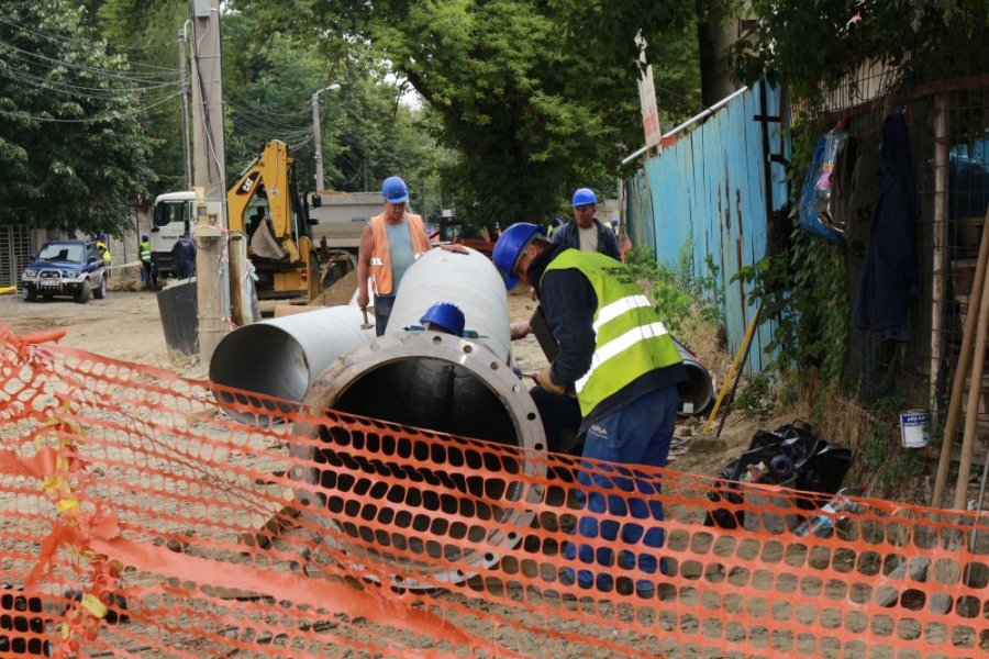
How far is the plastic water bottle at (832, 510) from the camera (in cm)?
542.6
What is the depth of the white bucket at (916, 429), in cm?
504.3
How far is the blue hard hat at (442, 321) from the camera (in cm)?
597.3
